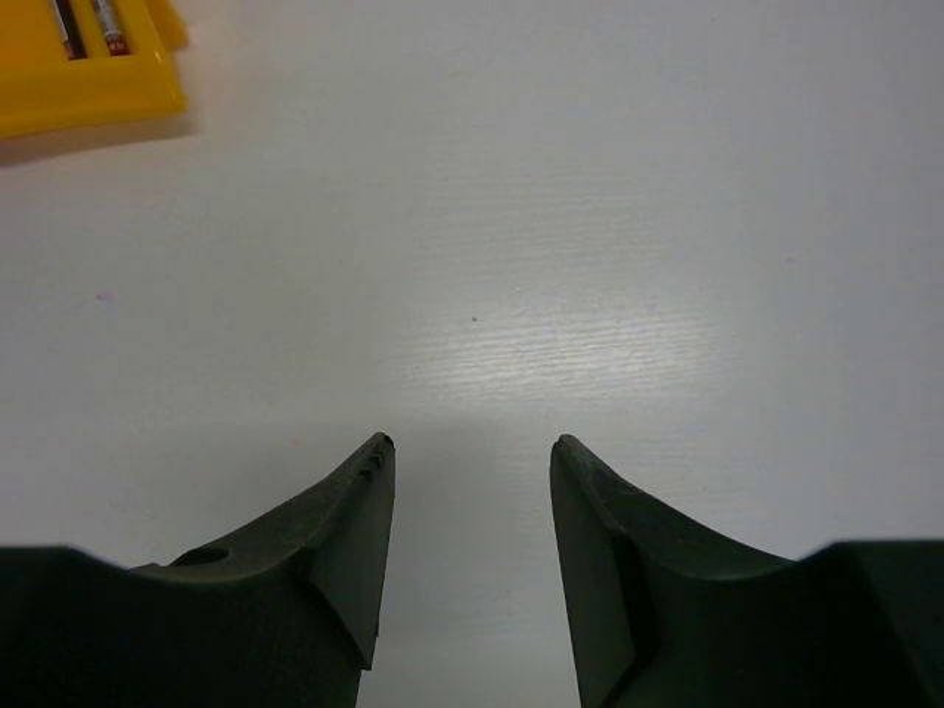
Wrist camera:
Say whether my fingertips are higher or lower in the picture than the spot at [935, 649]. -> In the picture, the fingertips appear higher than the spot at [935, 649].
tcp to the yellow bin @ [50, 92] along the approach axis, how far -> About 7.8 inches, forward only.
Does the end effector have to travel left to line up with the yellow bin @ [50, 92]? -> yes
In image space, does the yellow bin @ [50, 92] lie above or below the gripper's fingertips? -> The yellow bin @ [50, 92] appears above the gripper's fingertips in the image.
